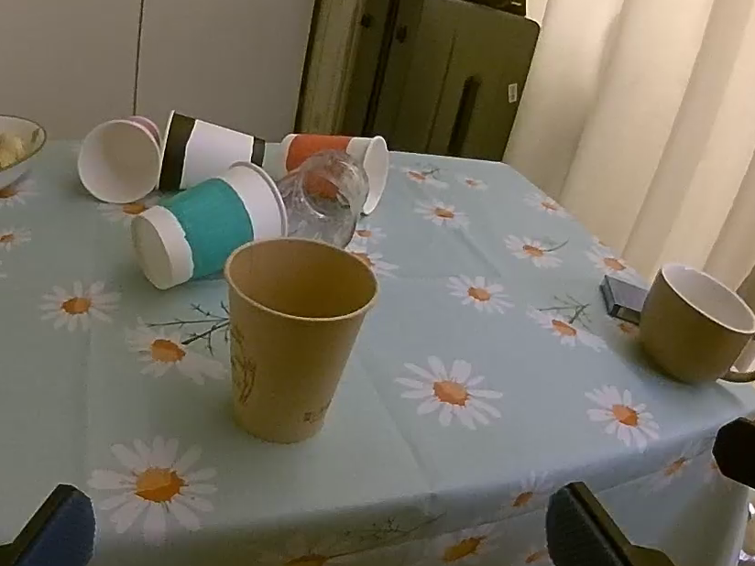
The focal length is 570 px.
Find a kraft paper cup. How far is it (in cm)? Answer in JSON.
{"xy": [292, 334], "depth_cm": 23.8}
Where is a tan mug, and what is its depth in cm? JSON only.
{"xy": [699, 326], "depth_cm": 36.0}
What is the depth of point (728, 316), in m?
0.39
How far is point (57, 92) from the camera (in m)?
1.42
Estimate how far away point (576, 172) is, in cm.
118.2
